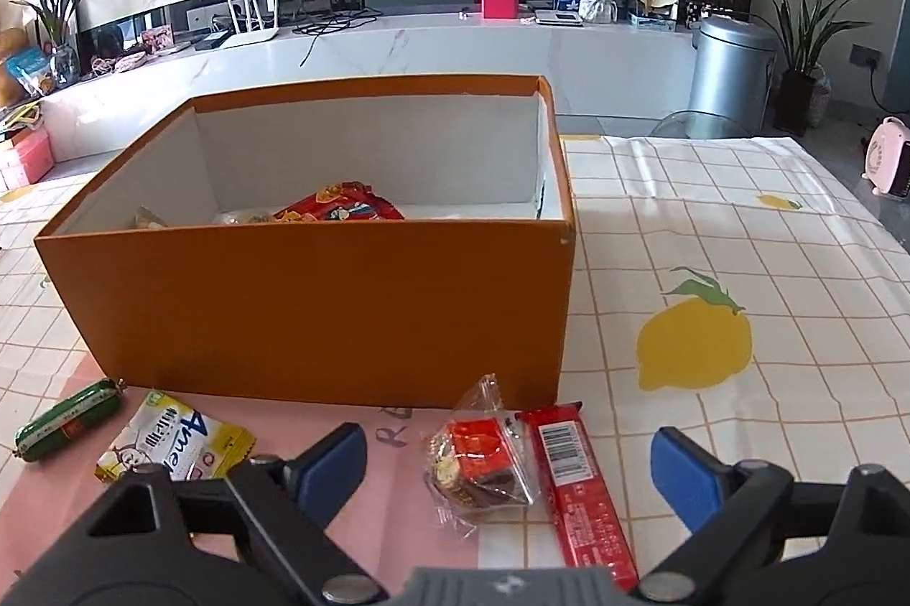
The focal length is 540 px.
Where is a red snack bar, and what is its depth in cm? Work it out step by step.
Pixel: (580, 504)
Edge pixels: (549, 510), (607, 489)
Span in the image = sqrt((607 - 549)**2 + (510 - 489)**2) = 62 px
Physical span ~ 2.8 cm
Depth = focal length * physical span / span in the image = 540 * 2.8 / 62 = 24.4 cm
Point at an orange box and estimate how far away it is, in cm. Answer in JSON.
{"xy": [365, 312], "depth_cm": 23.9}
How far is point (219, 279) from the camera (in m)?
0.225
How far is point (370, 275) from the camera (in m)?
0.226
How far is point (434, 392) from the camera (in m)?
0.276
